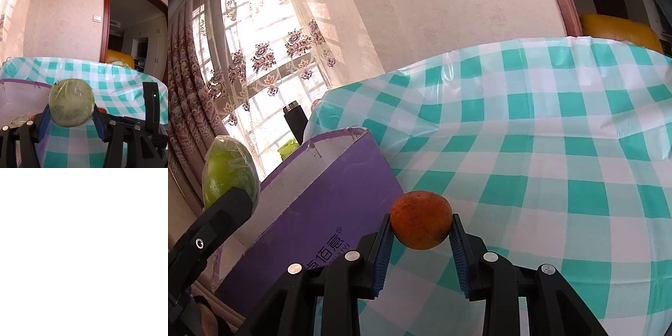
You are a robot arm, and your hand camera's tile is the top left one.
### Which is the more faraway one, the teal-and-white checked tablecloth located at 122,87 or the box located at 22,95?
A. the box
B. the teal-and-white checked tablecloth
B.

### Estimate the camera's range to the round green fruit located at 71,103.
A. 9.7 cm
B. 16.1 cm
A.

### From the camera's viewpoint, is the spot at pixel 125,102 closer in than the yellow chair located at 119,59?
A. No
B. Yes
B.

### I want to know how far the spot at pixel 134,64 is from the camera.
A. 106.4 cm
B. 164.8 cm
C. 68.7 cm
B.

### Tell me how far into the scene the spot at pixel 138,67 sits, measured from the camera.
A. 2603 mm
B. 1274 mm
A.

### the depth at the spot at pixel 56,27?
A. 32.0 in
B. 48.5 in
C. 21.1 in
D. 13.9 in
A.

